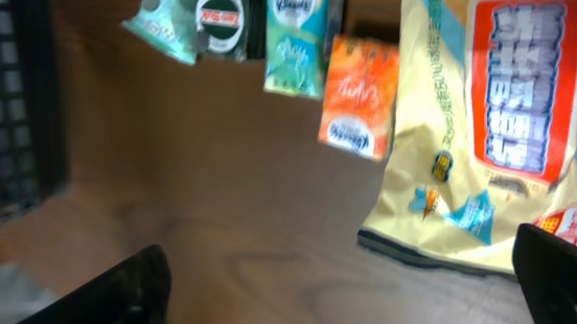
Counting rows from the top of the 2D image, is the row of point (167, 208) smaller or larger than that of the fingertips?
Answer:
The row number is smaller for point (167, 208).
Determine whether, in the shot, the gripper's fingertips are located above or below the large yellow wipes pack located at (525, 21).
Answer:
The gripper's fingertips appear below the large yellow wipes pack located at (525, 21) in the shot.
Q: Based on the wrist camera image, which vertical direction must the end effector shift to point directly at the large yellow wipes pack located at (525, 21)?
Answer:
To be aimed dead at the large yellow wipes pack located at (525, 21), I should move in my camera view up.
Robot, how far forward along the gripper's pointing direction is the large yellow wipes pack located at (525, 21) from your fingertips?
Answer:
The remaining forward travel before the fingers are even with the large yellow wipes pack located at (525, 21) is 80 mm.
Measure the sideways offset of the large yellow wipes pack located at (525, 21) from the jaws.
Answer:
Measured left/right from the fingertips, the large yellow wipes pack located at (525, 21) sits 83 mm to the right.
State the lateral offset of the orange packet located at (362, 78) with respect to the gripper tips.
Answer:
The side offset from the fingertips to the orange packet located at (362, 78) works out to 19 mm to the right.
